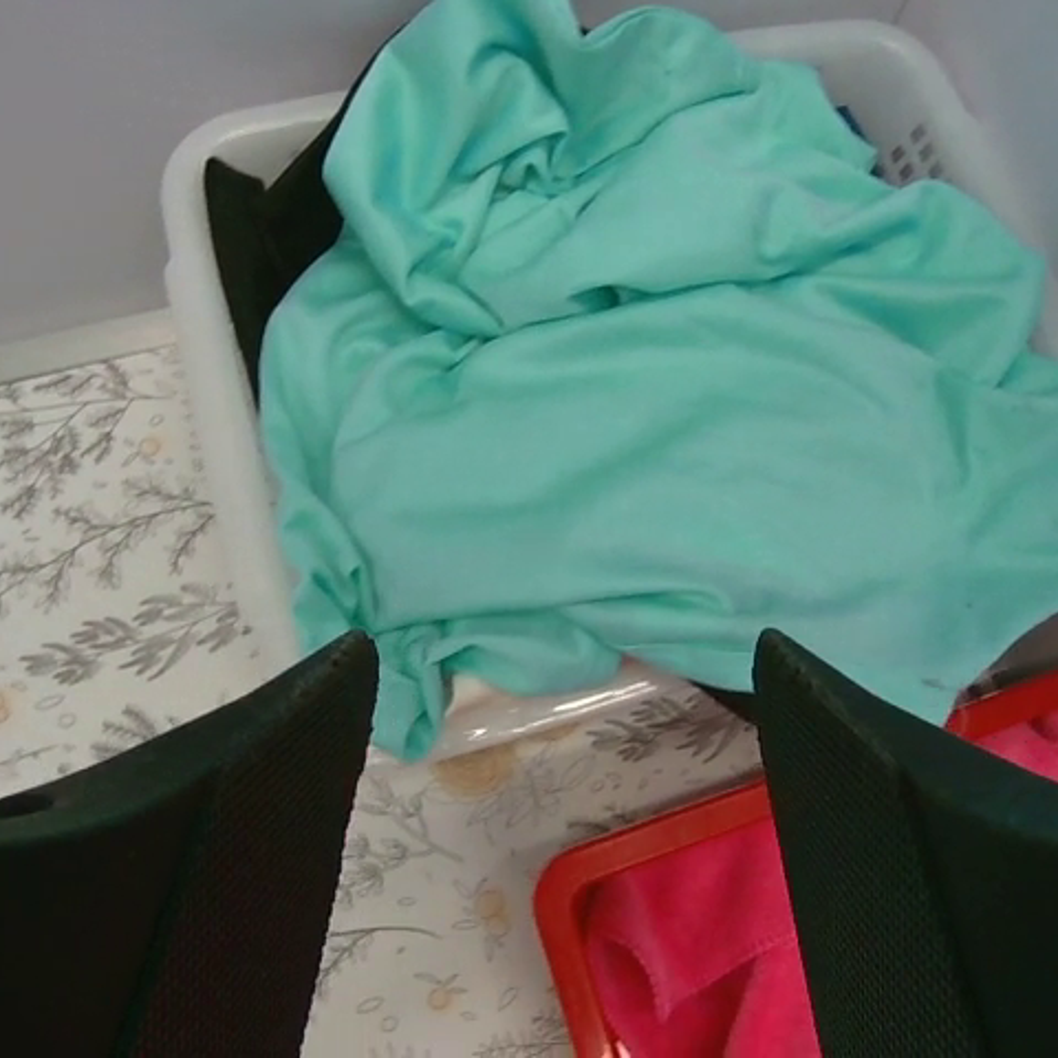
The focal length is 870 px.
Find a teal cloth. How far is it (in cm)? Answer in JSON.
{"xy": [629, 375], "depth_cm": 32.0}
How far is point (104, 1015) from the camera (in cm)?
6.7
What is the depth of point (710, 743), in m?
0.409
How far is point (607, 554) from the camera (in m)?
0.280
